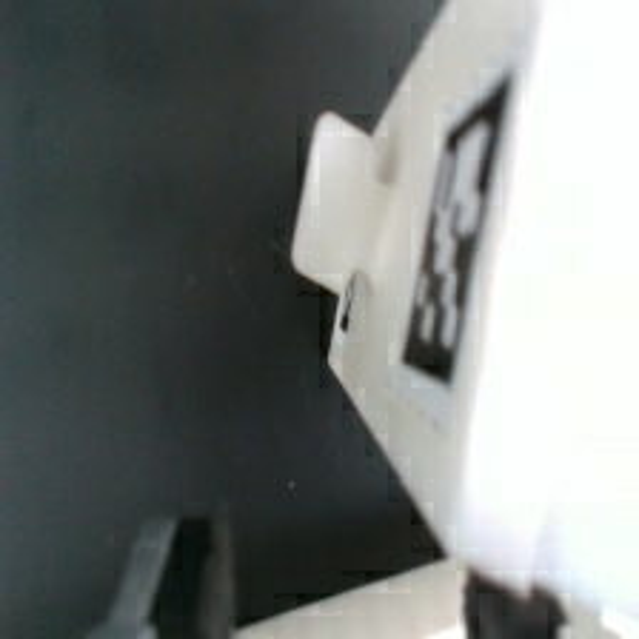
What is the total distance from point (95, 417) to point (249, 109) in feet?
0.243

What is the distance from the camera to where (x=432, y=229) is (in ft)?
0.172

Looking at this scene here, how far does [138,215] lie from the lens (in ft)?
0.473

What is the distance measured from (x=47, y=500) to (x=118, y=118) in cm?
7.2

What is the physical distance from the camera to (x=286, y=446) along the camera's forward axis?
14.6 cm

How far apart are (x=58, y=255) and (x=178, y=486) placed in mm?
56

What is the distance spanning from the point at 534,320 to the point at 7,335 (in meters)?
0.157

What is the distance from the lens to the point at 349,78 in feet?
0.481

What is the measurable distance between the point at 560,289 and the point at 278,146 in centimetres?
11.4

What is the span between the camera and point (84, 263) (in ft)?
0.471

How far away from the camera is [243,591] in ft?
0.479

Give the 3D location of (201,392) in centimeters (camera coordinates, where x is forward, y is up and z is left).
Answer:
(14.5, -1.4, 4.0)

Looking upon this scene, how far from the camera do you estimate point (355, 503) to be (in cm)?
14.7

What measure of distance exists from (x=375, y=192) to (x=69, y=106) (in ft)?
0.357

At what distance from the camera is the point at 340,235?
0.087 meters

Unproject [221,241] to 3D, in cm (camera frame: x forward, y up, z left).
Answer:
(14.5, 1.3, 3.3)

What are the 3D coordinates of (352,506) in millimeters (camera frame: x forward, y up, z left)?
(147, -35, -9)

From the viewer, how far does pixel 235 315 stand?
146mm
